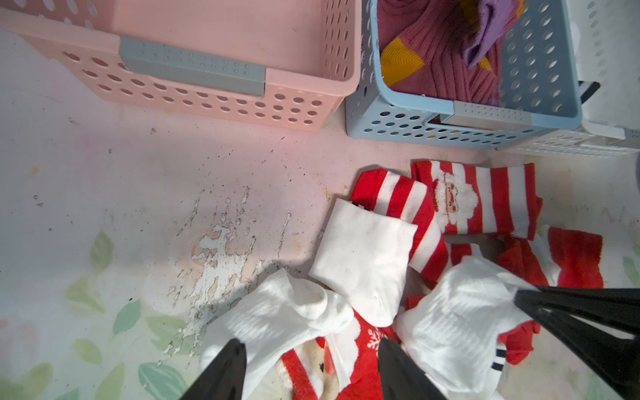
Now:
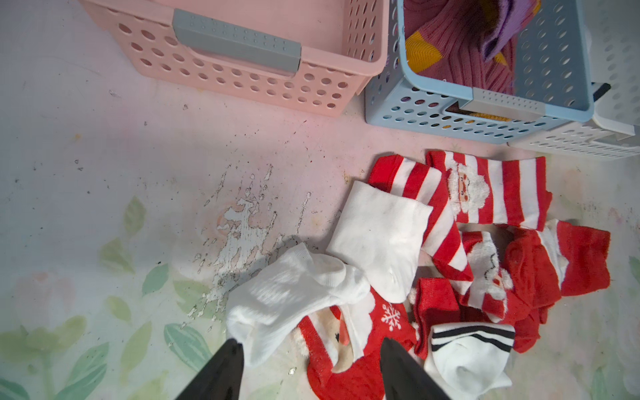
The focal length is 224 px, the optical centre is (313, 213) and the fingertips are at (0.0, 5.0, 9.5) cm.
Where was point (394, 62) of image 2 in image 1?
[370, 77]
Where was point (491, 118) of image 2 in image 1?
[476, 128]
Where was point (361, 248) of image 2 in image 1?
[344, 271]
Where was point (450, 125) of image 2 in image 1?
[434, 135]
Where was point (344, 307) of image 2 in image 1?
[328, 335]
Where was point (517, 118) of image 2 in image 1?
[502, 128]
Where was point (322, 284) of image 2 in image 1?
[303, 316]
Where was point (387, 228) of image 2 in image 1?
[371, 249]
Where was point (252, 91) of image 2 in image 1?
[223, 111]
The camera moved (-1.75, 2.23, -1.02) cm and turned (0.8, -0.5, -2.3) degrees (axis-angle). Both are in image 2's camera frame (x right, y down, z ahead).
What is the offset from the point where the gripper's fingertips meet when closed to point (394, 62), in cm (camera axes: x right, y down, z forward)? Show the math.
Same point in image 1: (370, 77)
Lens distortion: small
With the camera's turn undone = (370, 77) rotated by (-0.8, 0.5, 2.3) degrees = (377, 83)
Disparity in y = 83 − 62 = 21 px
Pixels from centre = 83 − 213 = -130 px
Depth = (focal length × move down − pixels from centre × move ahead) / disparity = (224 × 2.23 − (-130) × (-1.02)) / 21 = (499.52 − 132.6) / 21 = 366.92 / 21 = 17.5 cm
Right of the camera ≈ 6.4 cm
Down from the camera ≈ -11.0 cm
From the fingertips = (right, down, depth) − fingertips = (6.4, -11.0, 17.5) − (0.0, 5.0, 9.5) = (6.4, -16.0, 8.0) cm
Between the fingers? no
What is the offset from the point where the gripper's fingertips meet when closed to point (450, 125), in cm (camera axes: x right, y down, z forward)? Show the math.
Same point in image 1: (434, 135)
Lens distortion: small
With the camera's turn undone = (434, 135) rotated by (-0.8, 0.5, 2.3) degrees = (439, 143)
Disparity in y = 143 − 125 = 18 px
Pixels from centre = 143 − 213 = -70 px
Depth = (focal length × move down − pixels from centre × move ahead) / disparity = (224 × 2.23 − (-70) × (-1.02)) / 18 = (499.52 − 71.4) / 18 = 428.12 / 18 = 23.8 cm
Right of the camera ≈ 14.6 cm
Down from the camera ≈ -8.8 cm
From the fingertips = (right, down, depth) − fingertips = (14.6, -8.8, 23.8) − (0.0, 5.0, 9.5) = (14.6, -13.8, 14.3) cm
Between the fingers? no
